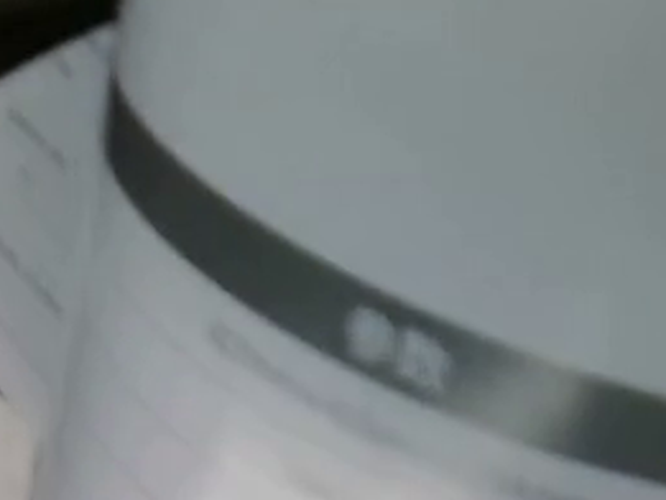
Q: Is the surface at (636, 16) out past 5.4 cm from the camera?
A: Yes.
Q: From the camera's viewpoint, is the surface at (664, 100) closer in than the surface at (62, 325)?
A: Yes.
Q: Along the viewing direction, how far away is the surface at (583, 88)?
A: 13.0 cm.
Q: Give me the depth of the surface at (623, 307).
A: 13.2 cm.
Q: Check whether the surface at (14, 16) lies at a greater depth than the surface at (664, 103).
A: Yes.
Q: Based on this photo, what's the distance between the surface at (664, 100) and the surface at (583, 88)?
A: 0.7 cm.
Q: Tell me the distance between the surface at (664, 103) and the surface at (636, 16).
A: 0.8 cm.
